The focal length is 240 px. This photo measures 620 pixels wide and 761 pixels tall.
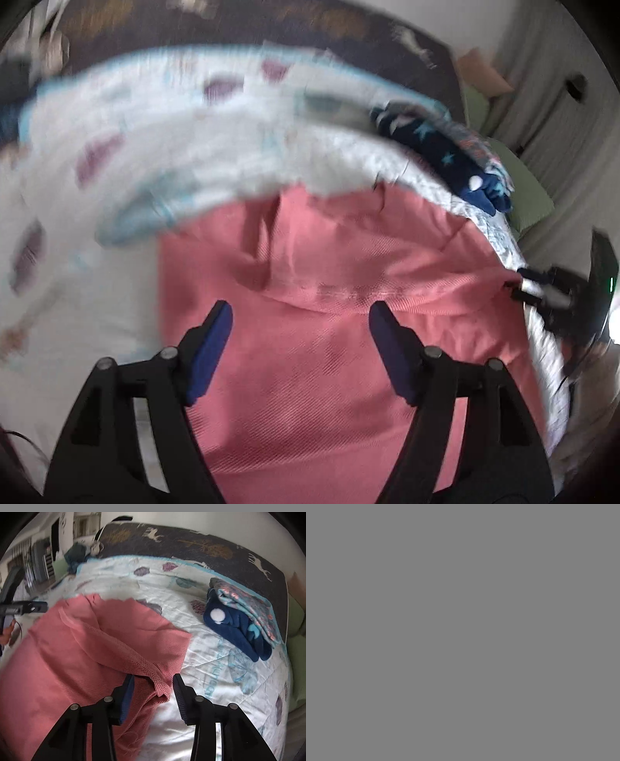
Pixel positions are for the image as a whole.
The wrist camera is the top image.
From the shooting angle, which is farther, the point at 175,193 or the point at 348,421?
the point at 175,193

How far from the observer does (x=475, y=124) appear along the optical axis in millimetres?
956

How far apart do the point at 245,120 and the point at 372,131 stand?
0.39 metres

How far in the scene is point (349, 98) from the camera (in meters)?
0.57

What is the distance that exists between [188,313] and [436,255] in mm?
233

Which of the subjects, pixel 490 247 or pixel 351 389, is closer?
pixel 351 389

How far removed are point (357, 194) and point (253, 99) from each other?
40.3 cm

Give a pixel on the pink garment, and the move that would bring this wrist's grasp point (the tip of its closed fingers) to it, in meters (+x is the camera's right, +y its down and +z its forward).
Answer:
(329, 368), offset (0.018, 0.042, 0.003)

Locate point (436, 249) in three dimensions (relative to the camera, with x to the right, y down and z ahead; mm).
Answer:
(145, 5, 227)

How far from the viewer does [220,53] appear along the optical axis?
18.69 inches

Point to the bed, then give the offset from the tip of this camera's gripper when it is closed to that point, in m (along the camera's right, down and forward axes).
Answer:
(117, 295), offset (-0.138, 0.003, 0.007)

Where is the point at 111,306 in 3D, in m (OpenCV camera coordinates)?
(-0.140, 0.045, 0.132)

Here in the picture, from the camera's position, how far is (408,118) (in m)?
0.43

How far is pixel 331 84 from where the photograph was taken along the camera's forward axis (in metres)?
0.56

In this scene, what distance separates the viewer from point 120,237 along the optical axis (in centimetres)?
15.9

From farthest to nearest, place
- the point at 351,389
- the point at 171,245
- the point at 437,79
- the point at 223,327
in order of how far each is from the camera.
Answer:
1. the point at 437,79
2. the point at 171,245
3. the point at 351,389
4. the point at 223,327

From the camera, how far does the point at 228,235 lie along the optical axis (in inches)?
6.72

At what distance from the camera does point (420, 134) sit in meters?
0.40

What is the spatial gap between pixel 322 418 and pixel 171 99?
59.4cm
